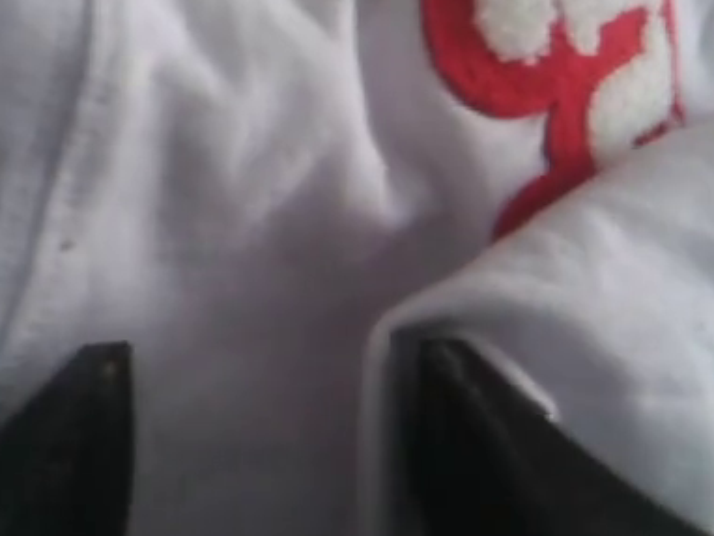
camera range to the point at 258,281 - 13.9 cm.
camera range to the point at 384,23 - 15.4 cm.
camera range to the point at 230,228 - 13.5 cm.
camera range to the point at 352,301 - 14.8 cm.
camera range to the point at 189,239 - 13.2 cm.
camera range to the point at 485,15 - 16.1 cm.
